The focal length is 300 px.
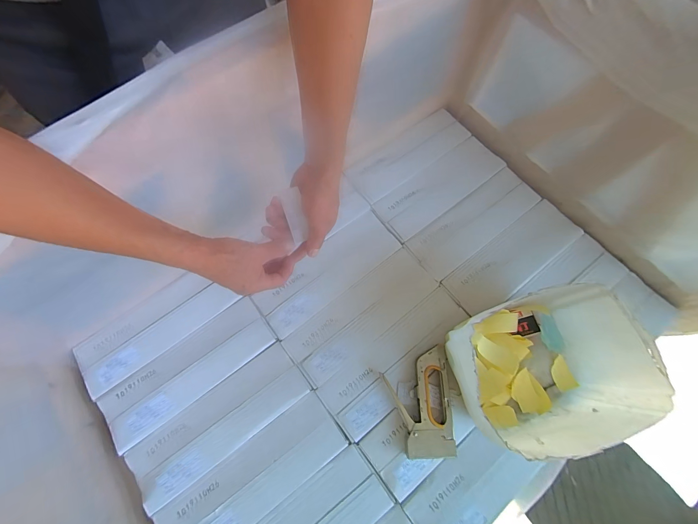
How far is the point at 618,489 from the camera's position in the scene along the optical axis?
35.52 inches

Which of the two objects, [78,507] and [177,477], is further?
[177,477]

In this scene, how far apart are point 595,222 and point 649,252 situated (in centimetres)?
10.2

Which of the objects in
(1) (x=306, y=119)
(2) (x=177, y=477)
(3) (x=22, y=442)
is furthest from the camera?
(2) (x=177, y=477)

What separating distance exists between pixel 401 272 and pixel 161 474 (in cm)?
54.8

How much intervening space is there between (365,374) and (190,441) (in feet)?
1.056

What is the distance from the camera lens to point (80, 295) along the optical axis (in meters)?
0.476

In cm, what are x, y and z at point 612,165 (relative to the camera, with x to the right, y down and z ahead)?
(44.6, -16.3, 51.3)

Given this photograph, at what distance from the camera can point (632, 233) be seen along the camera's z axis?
0.575m

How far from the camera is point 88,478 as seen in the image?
468 mm

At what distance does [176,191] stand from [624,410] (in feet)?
2.360

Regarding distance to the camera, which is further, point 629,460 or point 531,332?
point 629,460

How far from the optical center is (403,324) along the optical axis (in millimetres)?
587

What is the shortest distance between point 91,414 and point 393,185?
733mm

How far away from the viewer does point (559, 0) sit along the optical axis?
43.6cm

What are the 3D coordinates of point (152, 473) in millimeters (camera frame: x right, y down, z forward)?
(-329, 354, 509)

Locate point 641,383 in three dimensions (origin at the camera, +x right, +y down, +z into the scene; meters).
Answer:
(0.415, 0.172, 0.431)

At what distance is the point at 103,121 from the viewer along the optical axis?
323mm

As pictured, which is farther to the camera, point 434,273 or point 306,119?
point 434,273

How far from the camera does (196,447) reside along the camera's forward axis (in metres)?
0.520

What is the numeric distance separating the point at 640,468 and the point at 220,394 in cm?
124.4

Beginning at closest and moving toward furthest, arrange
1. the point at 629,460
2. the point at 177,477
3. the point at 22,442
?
1. the point at 22,442
2. the point at 177,477
3. the point at 629,460

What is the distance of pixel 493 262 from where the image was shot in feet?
2.045
